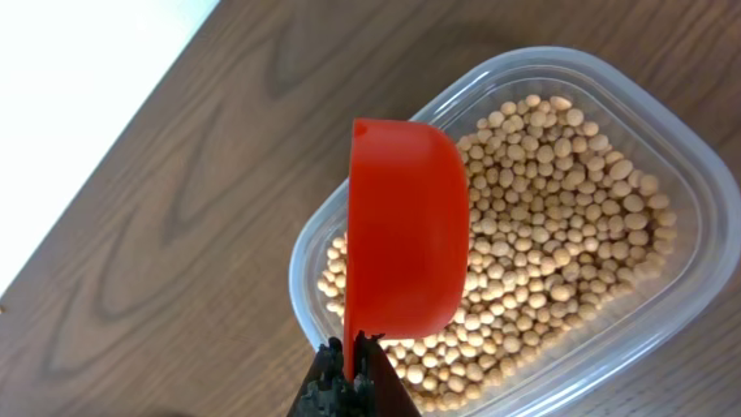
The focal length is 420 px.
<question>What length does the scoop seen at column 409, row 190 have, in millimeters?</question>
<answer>Probably 53 mm.</answer>
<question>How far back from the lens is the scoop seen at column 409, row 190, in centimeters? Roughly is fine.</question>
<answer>Approximately 10 cm.</answer>
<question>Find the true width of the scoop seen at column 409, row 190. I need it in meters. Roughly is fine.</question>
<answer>I'd estimate 0.03 m.</answer>
